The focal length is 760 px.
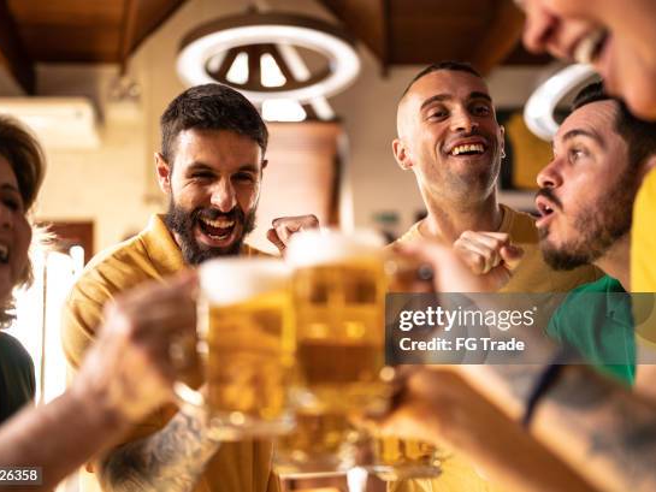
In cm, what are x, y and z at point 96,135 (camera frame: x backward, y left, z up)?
(-385, 117, 56)

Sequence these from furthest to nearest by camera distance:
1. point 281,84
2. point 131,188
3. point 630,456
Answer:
1. point 131,188
2. point 281,84
3. point 630,456

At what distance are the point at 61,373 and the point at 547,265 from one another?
0.69 meters

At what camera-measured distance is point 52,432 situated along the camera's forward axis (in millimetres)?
593

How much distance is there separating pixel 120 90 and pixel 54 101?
594 mm

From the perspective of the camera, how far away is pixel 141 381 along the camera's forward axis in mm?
558

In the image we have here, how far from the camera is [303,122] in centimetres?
181

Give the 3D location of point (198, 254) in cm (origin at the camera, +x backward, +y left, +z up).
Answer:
(-109, 19, -1)

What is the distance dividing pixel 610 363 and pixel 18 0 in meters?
3.58

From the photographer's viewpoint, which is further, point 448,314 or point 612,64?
point 448,314

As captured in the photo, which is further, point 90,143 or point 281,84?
point 90,143

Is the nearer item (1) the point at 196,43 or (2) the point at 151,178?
(1) the point at 196,43

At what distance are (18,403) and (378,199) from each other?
112 centimetres

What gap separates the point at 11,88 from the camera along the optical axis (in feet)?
13.6

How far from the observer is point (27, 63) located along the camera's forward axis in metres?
4.07

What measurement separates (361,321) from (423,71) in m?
0.71

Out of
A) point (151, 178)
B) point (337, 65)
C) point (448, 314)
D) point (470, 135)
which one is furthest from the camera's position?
point (151, 178)

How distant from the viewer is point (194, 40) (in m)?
1.90

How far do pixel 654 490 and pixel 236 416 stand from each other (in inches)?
13.6

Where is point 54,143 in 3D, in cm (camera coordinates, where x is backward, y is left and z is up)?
(-402, 145, 54)

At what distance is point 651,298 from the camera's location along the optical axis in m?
0.84

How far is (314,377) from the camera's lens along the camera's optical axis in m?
0.62

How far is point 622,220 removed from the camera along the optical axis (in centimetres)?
103
